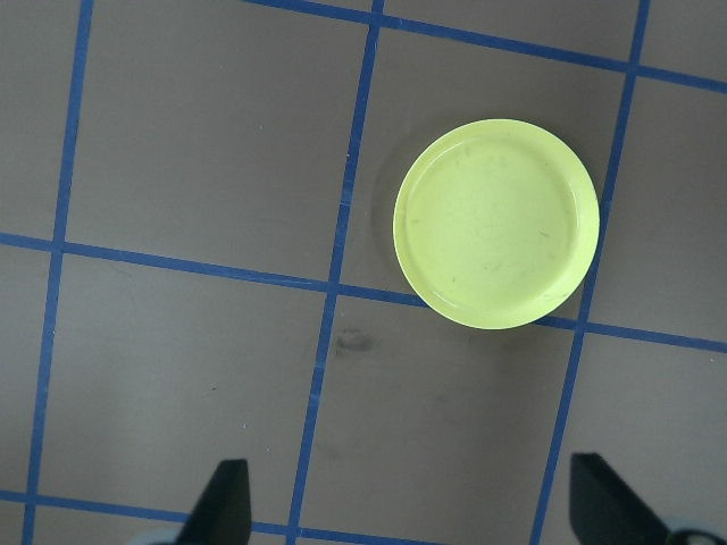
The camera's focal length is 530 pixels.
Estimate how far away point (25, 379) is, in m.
0.472
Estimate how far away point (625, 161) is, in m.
0.479
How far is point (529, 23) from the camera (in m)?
0.460
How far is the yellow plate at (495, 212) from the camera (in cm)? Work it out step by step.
Real size ~ 18.4 cm
Edge pixels: (495, 119), (495, 328)
Apparent size = 328 - 119 = 209 px
Depth = focal length * real size / apparent size = 530 * 18.4 / 209 = 46.7 cm
